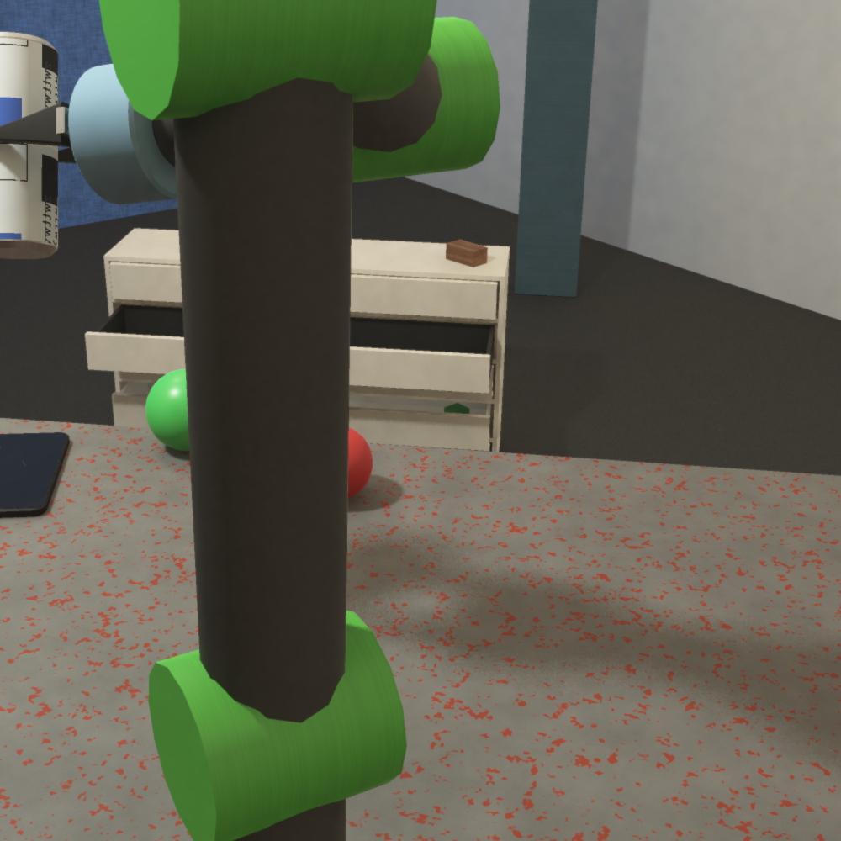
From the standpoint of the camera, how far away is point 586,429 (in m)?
2.871

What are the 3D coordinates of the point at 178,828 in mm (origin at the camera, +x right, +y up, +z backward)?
(-137, -231, -723)

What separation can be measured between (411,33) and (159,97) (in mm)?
87

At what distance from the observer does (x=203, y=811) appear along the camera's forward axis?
54.6 cm

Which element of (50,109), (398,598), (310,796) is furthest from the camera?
(398,598)

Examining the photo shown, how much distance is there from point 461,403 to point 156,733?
7.030ft

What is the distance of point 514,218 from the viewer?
14.551ft

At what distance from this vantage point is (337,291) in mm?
473

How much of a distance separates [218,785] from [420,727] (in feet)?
0.972

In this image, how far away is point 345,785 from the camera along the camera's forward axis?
1.854 feet

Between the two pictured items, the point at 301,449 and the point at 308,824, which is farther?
the point at 308,824

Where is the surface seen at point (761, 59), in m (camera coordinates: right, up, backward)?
(0.945, 1.001, -3.543)

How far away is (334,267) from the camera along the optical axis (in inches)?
18.34

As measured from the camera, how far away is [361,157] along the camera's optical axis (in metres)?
0.669

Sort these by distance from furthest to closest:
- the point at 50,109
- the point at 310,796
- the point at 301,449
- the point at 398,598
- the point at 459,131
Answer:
1. the point at 398,598
2. the point at 50,109
3. the point at 459,131
4. the point at 310,796
5. the point at 301,449

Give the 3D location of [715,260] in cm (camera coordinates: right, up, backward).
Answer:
(88.7, 48.2, -384.7)

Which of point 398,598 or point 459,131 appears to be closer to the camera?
point 459,131

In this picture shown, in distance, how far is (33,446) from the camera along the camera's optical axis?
3.760 ft

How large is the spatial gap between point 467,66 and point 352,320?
6.143 ft

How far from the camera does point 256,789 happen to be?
53.7cm

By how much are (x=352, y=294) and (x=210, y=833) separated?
1990 mm

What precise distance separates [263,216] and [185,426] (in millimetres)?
698

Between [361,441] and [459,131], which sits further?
[361,441]
